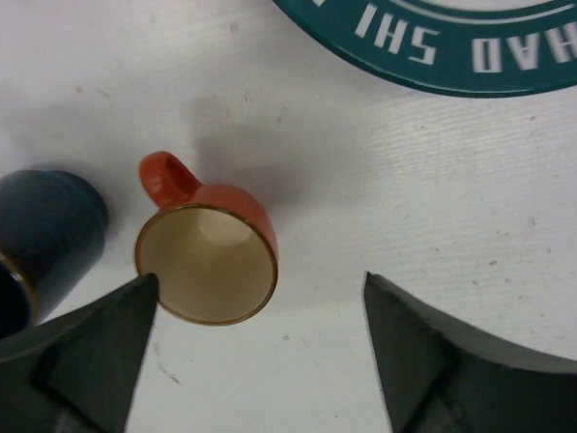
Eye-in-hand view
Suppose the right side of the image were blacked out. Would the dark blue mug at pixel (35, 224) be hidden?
no
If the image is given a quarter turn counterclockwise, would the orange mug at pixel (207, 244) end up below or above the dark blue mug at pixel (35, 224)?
above
